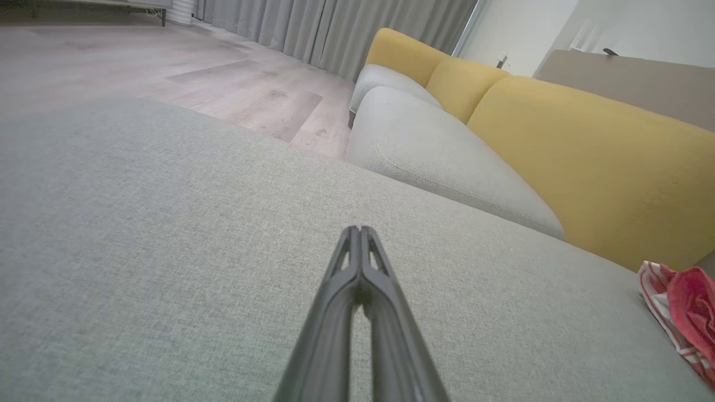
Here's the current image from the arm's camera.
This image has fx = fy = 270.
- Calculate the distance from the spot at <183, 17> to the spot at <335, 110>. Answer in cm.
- 186 centimetres.
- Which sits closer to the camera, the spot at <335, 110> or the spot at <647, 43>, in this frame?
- The spot at <647, 43>.
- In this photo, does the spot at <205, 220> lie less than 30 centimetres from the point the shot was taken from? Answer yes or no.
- Yes.
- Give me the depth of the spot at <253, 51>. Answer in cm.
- 262 centimetres.
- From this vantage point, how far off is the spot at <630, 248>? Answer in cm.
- 62 centimetres.
